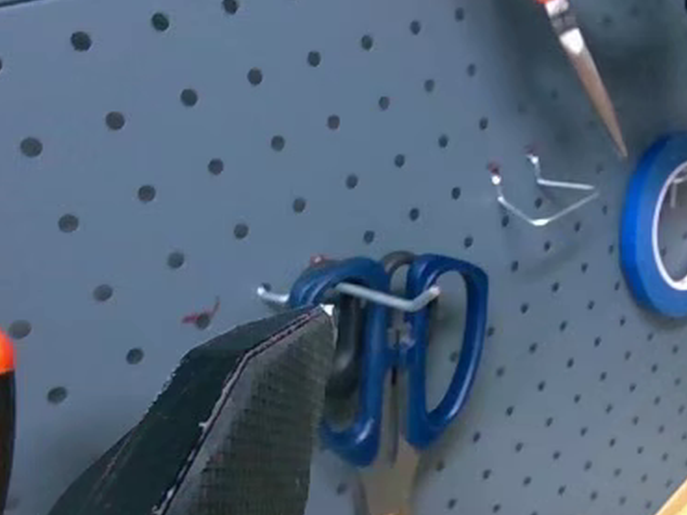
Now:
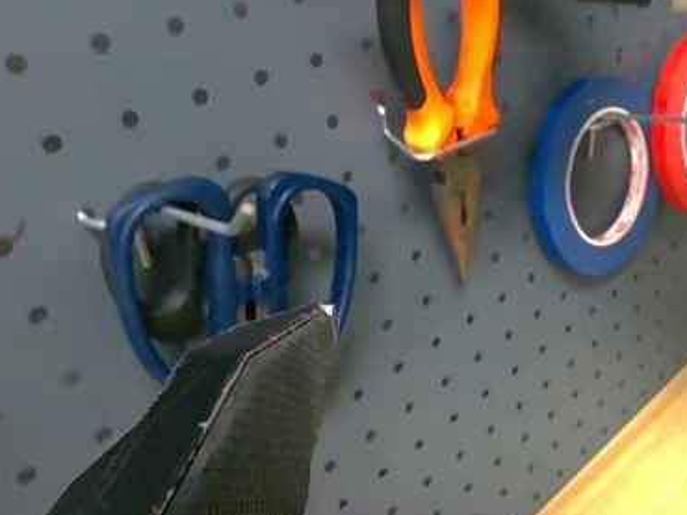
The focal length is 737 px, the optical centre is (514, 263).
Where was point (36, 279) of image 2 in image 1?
hidden
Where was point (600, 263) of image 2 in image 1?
[682, 304]
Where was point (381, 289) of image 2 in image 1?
[496, 340]
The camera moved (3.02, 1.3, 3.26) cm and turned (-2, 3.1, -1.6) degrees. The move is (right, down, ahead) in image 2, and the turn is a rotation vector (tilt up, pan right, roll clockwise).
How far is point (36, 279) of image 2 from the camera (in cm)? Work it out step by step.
Same point in image 1: hidden, so can't triangulate
Depth by eye ≈ 22.6 cm
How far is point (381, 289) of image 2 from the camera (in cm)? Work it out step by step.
Same point in image 1: (496, 340)
Lens distortion: small
Without the rotation = (496, 340) rotated by (2, -3.1, 1.6) degrees = (454, 313)
Shift in x = 454 - 381 = 73 px
Pixels from centre = 454 - 514 = -60 px
Depth = (focal length · move right - pixels from centre · move ahead) / shift = (737 · 3.02 - (-60) · 3.26) / 73 = (2225.74 - (-195.6)) / 73 = 2421.34 / 73 = 33.2 cm
